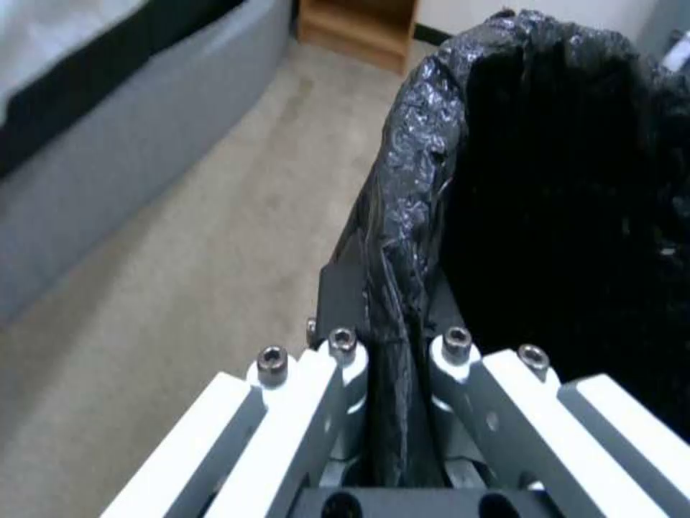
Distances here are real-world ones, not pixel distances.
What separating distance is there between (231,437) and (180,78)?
0.744m

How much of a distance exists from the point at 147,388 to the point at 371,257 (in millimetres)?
525

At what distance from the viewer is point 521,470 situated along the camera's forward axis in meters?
0.068

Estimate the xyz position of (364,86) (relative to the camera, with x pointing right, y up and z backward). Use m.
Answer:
(0.059, 0.422, -1.158)

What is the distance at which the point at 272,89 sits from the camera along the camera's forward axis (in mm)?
1042

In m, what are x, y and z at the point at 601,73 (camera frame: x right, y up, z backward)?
(0.110, 0.060, -0.151)

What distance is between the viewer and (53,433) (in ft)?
1.500

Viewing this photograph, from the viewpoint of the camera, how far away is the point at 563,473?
0.058 meters

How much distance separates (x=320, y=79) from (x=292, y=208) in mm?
500

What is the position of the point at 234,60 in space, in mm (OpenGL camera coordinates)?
(-264, 351, -831)

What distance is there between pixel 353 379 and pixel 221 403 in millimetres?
31

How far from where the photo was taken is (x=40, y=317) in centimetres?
53.6

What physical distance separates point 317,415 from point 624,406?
61mm

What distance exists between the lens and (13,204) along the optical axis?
46.7 centimetres

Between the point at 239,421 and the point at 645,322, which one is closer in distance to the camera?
the point at 239,421

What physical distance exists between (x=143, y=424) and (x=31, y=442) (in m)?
0.129

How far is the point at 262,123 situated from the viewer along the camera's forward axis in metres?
0.935

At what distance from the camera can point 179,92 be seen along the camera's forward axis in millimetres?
697

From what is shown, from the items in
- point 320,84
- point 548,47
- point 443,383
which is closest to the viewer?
point 443,383

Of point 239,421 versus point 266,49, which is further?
point 266,49

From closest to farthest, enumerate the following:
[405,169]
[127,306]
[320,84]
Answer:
[405,169] → [127,306] → [320,84]

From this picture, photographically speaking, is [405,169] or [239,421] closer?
[239,421]

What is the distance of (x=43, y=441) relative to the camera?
450 millimetres
